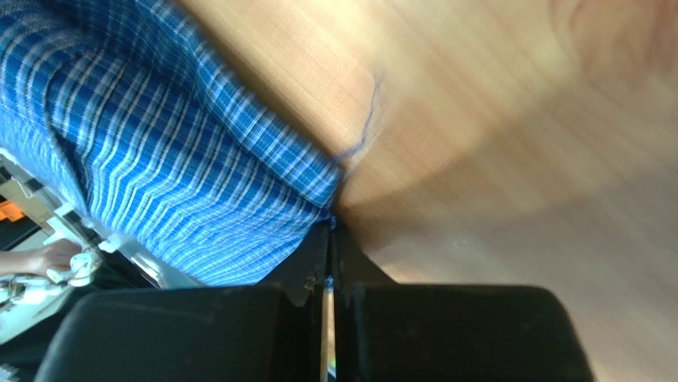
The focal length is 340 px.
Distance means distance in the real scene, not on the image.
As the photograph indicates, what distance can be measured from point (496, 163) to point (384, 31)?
0.041m

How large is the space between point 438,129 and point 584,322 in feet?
0.252

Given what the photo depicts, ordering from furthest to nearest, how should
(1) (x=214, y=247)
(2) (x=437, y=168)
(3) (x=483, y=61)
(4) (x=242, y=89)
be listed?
(1) (x=214, y=247) > (4) (x=242, y=89) > (2) (x=437, y=168) > (3) (x=483, y=61)

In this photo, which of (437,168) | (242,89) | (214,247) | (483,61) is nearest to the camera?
(483,61)

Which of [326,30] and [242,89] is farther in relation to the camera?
[242,89]

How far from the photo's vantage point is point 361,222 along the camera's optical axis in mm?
138

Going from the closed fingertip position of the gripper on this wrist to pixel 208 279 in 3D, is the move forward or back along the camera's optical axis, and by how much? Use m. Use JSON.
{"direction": "forward", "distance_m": 0.032}

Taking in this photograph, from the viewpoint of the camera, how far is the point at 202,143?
12.4cm

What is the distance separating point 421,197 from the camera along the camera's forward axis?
107 mm

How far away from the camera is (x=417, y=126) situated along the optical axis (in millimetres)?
90

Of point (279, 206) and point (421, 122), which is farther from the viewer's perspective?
point (279, 206)

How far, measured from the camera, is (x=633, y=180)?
6.8 cm

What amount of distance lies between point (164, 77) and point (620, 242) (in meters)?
0.149

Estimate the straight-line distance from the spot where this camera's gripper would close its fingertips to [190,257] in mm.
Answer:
76

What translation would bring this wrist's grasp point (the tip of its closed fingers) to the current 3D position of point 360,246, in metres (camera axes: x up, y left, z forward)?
(-0.008, -0.012, 0.002)

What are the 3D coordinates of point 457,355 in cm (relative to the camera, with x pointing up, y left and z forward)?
(-1.5, -1.1, 3.0)

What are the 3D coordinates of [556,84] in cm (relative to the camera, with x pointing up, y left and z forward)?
(2.0, -4.2, 6.4)

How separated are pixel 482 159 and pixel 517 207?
0.017 meters

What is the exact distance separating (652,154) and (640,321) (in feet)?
0.182

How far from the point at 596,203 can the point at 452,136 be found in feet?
0.115

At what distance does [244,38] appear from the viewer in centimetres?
10.4

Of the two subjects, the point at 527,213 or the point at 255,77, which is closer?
the point at 527,213

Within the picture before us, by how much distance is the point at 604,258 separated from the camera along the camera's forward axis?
0.276ft

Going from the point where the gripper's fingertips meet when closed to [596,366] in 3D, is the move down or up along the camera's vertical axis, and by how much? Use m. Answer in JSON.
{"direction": "down", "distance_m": 0.043}

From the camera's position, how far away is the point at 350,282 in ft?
0.267

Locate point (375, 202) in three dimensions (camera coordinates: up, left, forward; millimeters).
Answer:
(-4, -15, 123)

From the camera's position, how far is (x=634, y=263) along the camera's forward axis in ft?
0.264
